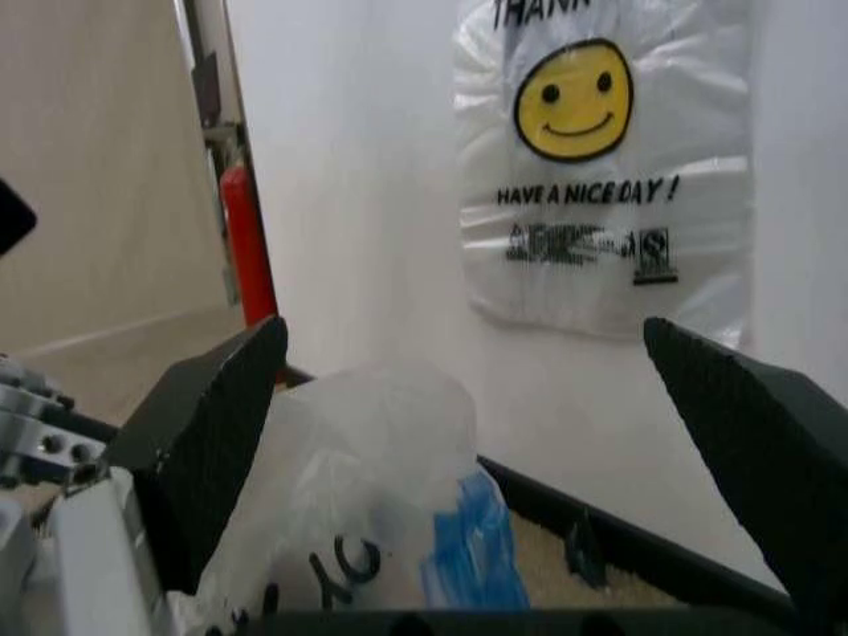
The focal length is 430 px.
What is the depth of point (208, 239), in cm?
202.1
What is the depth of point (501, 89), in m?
0.476
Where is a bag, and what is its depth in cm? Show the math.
Location: (602, 109)
Endpoints: (463, 172), (750, 172)
Span in pixels = 750 - 463 = 287 px
Real span ≈ 29.0 cm
Depth = focal length × real span / span in pixels = 430 × 29.0 / 287 = 43.4 cm
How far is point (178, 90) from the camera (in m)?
1.869
